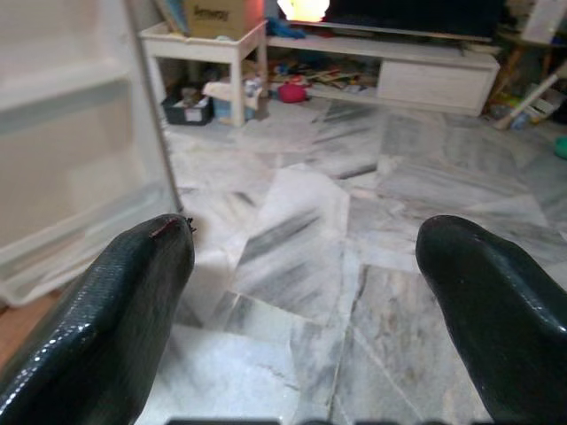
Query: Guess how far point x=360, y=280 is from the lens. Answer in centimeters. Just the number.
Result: 106.7
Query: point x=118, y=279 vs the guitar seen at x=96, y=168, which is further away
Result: Not in frame.
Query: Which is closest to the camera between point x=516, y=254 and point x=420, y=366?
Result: point x=516, y=254
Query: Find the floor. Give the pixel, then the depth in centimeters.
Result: x=353, y=221, 126.4 cm
